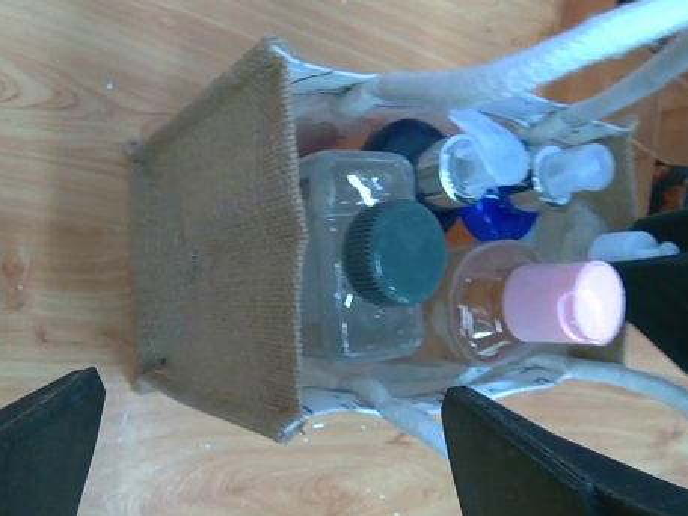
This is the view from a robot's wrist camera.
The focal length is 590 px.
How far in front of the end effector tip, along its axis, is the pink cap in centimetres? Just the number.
5.7
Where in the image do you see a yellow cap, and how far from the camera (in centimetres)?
not in the image
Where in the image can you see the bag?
(x=219, y=237)
